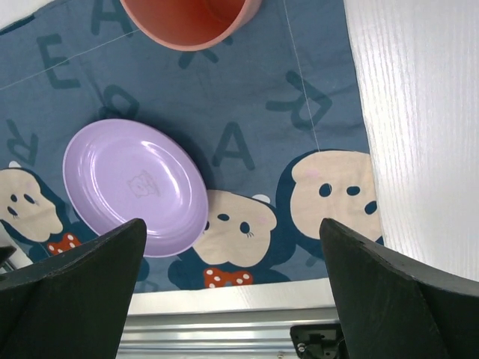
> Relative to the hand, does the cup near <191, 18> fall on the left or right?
I'm going with left.
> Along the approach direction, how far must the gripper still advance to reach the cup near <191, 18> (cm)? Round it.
Roughly 18cm ahead of the tips.
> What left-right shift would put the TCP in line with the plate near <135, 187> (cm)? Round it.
Best guess: 14cm left.
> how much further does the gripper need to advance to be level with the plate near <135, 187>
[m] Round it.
About 0.17m.
